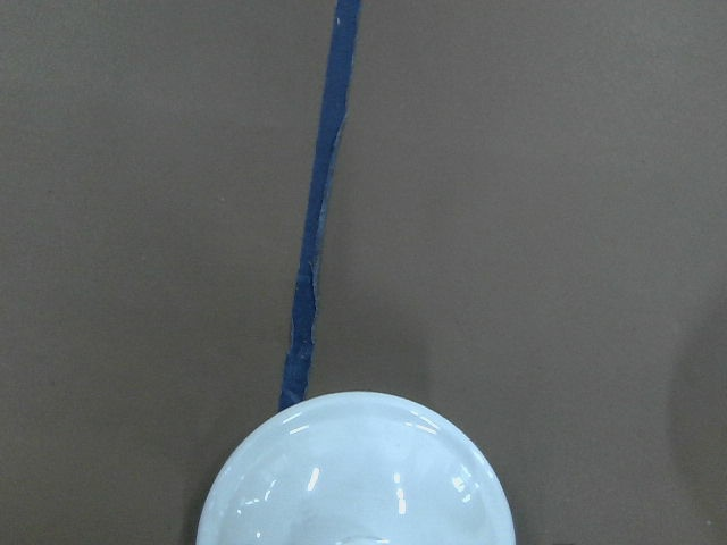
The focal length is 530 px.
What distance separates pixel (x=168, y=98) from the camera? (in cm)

20.1 centimetres

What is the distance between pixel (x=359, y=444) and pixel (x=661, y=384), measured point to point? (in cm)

11.8 centimetres

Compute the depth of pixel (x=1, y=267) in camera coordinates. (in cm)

19.7 centimetres

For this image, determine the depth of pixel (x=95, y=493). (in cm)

19.3 centimetres

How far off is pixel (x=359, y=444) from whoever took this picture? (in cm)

18.2 centimetres

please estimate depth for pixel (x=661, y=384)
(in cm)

20.1 centimetres

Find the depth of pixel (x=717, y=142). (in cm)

20.7 centimetres

